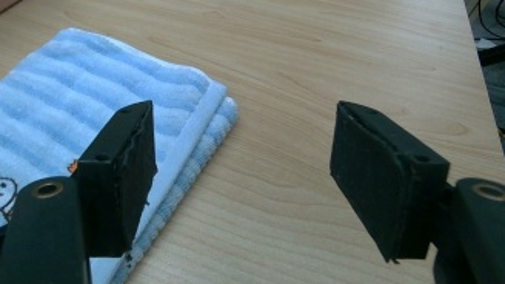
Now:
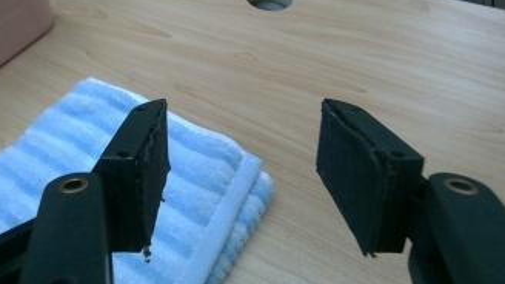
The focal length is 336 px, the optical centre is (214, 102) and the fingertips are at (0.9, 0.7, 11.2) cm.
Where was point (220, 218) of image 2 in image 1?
[190, 129]
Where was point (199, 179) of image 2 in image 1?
[171, 103]
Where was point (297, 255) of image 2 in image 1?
[259, 163]
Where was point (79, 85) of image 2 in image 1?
[59, 34]
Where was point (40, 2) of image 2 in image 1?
out of view
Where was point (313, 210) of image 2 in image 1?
[274, 130]
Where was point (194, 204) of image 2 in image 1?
[167, 121]
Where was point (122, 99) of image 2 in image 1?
[100, 42]
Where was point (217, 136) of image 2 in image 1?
[187, 68]
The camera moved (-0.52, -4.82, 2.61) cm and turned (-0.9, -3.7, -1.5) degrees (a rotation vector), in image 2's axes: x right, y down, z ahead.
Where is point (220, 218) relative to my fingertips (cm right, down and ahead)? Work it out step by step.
In image 1: (190, 129)
Lens distortion: small
Corrected for the turn = (190, 129) rotated by (0.9, 3.7, 1.5) degrees = (211, 123)
Shift in y = 123 - 218 = -95 px
Pixels from centre = 123 - 102 = 21 px
Depth = (focal length * move down - pixels from centre * move ahead) / shift = (336 * (-4.82) - 21 * 2.61) / (-95) = (-1619.52 - 54.81) / (-95) = -1674.33 / (-95) = 17.6 cm
Right of the camera = (x - centre x) * depth / focal length = (220 - 214) * 17.6 / 336 = 0.3 cm
Down from the camera = (y - centre y) * depth / focal length = (218 - 102) * 17.6 / 336 = 6.1 cm
From the fingertips = (right, down, depth) - fingertips = (0.3, 6.1, 17.6) - (0.9, 0.7, 11.2) = (-0.6, 5.4, 6.4) cm
Would the fingertips close on that exact spot? no
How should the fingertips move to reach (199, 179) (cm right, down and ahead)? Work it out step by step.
In image 1: (171, 103)
Lens distortion: small
Corrected for the turn = (171, 103) rotated by (0.9, 3.7, 1.5) degrees = (193, 97)
Shift in y = 97 - 179 = -82 px
Pixels from centre = 97 - 102 = -5 px
Depth = (focal length * move down - pixels from centre * move ahead) / shift = (336 * (-4.82) - (-5) * 2.61) / (-82) = (-1619.52 - (-13.05)) / (-82) = -1606.47 / (-82) = 19.6 cm
Right of the camera = (x - centre x) * depth / focal length = (199 - 214) * 19.6 / 336 = -0.9 cm
Down from the camera = (y - centre y) * depth / focal length = (179 - 102) * 19.6 / 336 = 4.5 cm
From the fingertips = (right, down, depth) - fingertips = (-0.9, 4.5, 19.6) - (0.9, 0.7, 11.2) = (-1.8, 3.8, 8.4) cm
Would the fingertips close on that exact spot? no
